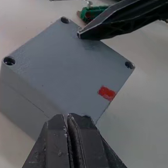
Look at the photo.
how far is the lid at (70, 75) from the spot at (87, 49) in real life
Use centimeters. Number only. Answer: 3.0
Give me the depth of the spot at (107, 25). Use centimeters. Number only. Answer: 17.8
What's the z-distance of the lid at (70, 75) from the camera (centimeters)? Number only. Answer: 15.5
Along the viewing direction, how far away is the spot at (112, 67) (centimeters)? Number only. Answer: 17.3
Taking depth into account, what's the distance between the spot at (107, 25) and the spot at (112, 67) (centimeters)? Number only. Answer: 3.1
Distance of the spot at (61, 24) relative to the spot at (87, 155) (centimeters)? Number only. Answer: 13.3
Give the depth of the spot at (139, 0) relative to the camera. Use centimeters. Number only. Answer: 17.9
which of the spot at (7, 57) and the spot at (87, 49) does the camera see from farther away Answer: spot at (87, 49)
